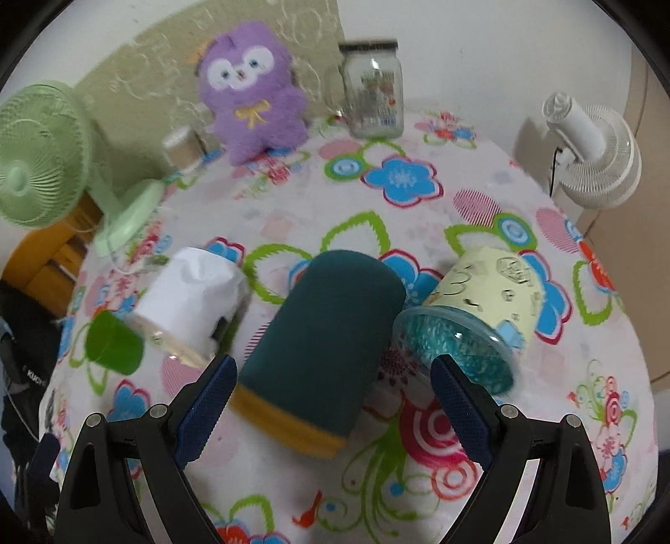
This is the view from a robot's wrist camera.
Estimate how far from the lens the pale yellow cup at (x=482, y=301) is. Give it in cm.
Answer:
9.8 centimeters
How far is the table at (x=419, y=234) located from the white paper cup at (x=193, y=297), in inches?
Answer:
7.1 inches
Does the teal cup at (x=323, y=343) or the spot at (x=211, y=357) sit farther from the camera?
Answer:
The spot at (x=211, y=357)
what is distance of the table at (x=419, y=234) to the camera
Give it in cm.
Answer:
20.9 centimeters
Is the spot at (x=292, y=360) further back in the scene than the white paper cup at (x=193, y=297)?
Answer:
No
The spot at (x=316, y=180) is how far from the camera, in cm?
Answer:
27.2 centimeters
